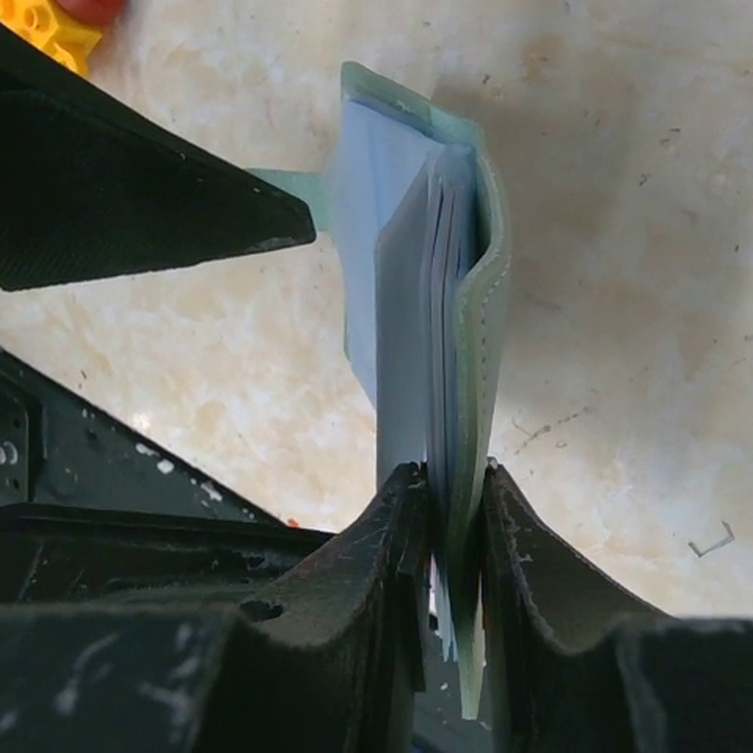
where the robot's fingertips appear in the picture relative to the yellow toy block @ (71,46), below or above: Below.
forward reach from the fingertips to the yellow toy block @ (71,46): 0.198 metres.
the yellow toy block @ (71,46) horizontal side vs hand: Left.
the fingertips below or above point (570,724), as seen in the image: Above.
